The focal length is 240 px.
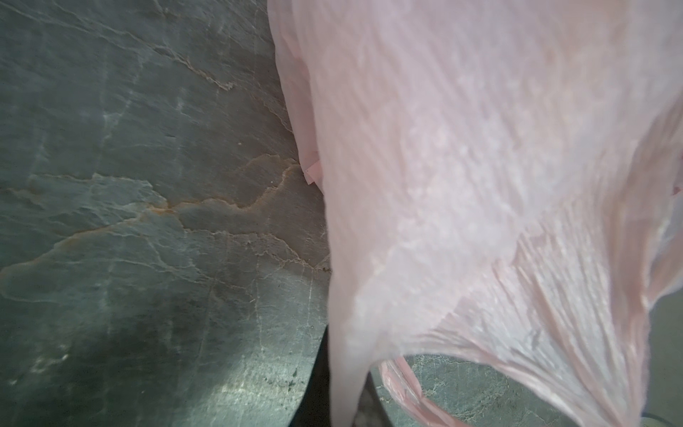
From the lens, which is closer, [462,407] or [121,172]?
[121,172]

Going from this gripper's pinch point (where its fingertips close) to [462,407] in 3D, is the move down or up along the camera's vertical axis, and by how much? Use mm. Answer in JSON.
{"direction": "down", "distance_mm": 116}

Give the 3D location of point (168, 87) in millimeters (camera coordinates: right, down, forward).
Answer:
(-82, -52, 114)

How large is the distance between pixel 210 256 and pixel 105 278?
0.037m

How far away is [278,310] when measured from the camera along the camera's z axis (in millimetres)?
131

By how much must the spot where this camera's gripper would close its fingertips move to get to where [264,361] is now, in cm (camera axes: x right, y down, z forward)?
(-3.9, 2.6, 3.0)

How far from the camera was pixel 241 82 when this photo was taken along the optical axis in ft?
0.437

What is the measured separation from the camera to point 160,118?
0.111m

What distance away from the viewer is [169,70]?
115mm

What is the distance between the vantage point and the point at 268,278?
0.130 meters

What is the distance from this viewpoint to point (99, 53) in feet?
0.334

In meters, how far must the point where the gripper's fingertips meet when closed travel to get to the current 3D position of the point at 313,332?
0.053

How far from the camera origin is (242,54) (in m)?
0.135

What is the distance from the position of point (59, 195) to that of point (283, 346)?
0.114 meters

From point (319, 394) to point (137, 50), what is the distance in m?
0.151

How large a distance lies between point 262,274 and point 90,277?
0.218ft

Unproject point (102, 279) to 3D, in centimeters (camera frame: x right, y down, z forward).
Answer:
(-9.5, 2.8, 9.5)

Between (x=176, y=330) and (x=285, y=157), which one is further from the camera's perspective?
(x=285, y=157)

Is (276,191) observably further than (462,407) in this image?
No

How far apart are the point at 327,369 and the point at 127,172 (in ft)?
0.362

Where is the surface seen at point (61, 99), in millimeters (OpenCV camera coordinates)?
(-110, -38, 94)

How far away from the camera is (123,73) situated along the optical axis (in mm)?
105

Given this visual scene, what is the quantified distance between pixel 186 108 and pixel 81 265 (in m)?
0.075

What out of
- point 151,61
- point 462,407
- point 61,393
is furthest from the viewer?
point 462,407

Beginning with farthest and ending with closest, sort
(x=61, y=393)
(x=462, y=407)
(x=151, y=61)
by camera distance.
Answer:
(x=462, y=407)
(x=151, y=61)
(x=61, y=393)

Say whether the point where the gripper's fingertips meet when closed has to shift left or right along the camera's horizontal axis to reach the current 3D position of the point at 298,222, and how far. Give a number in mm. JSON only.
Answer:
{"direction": "left", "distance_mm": 24}

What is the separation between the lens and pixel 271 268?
0.131 m
